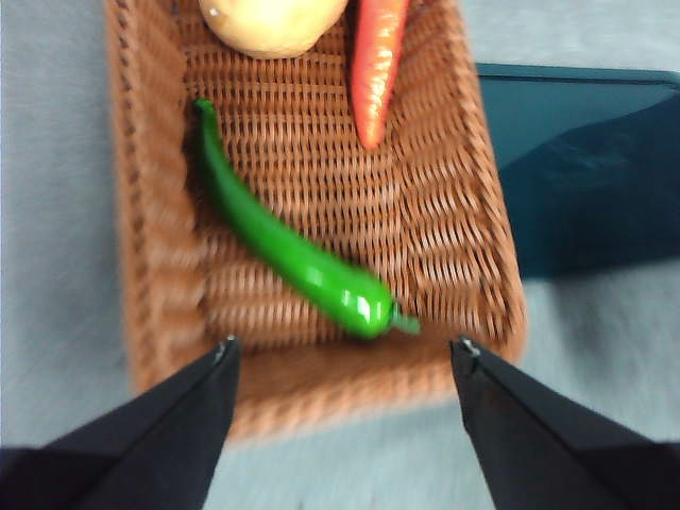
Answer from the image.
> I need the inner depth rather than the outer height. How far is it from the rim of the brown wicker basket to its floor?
55 mm
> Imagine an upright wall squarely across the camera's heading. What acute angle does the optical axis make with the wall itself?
21°
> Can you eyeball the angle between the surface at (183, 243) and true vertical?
20°
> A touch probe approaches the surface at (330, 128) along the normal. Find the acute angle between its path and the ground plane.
89°
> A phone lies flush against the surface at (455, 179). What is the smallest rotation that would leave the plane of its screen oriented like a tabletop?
64°
